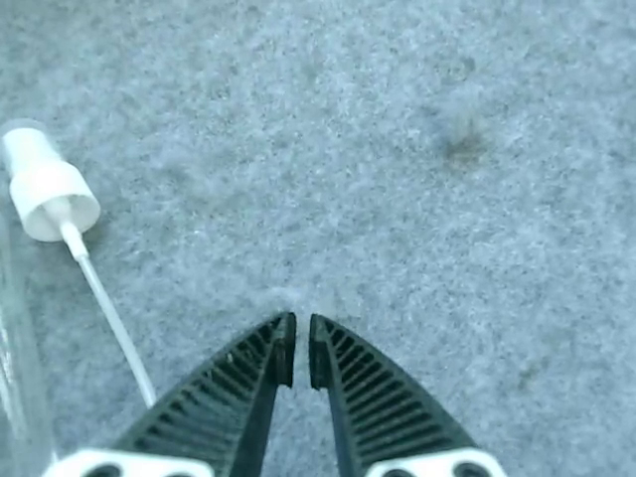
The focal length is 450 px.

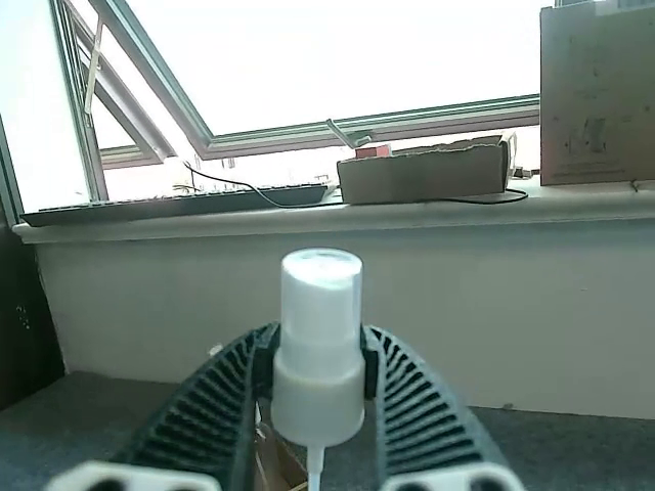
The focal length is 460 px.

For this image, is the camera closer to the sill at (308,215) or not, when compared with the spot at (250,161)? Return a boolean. True
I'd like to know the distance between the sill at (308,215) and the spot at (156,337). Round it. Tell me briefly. Roughly 36 centimetres.
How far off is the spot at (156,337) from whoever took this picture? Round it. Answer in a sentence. The camera is 72 centimetres from the spot at (156,337).
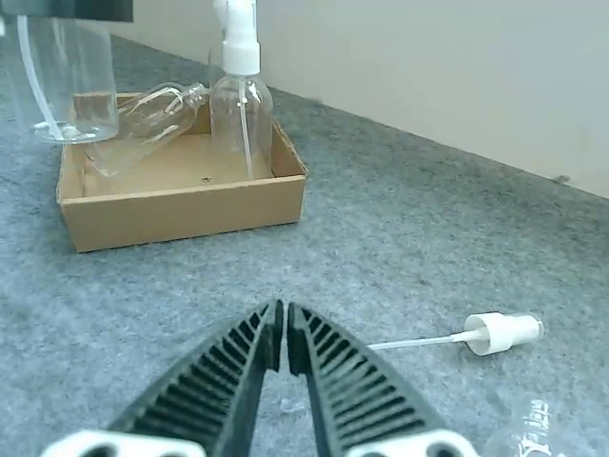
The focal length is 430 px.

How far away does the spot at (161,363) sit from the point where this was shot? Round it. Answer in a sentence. It's 22 centimetres away.
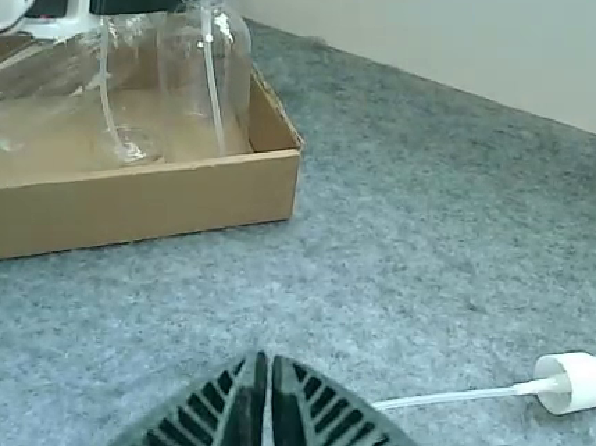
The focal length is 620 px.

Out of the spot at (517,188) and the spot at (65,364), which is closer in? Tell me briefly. Looks like the spot at (65,364).
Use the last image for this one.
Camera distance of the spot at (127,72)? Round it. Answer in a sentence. It's 38 centimetres away.
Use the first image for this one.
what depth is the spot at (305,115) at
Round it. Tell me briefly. 17 centimetres or so.
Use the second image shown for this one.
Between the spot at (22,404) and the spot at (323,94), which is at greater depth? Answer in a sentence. The spot at (323,94) is further away.
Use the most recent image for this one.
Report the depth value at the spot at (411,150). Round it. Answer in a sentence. The spot at (411,150) sits about 39 centimetres away.
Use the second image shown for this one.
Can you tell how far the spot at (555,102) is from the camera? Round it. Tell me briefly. 48 centimetres.
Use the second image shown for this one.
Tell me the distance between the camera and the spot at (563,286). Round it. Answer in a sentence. It's about 50 centimetres away.
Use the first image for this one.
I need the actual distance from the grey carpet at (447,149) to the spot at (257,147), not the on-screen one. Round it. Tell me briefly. Roughly 7 centimetres.
